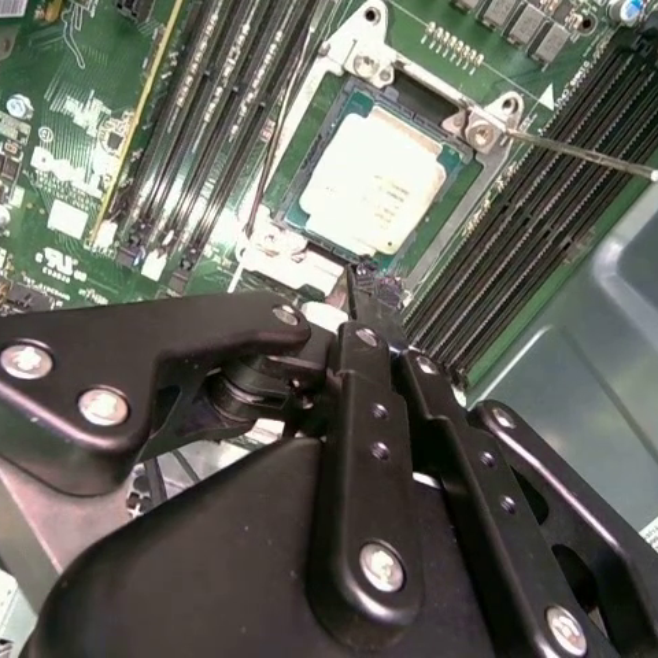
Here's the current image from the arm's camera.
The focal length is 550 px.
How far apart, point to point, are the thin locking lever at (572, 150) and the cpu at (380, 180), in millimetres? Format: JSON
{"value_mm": 65}
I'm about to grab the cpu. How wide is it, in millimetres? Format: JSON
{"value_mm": 42}
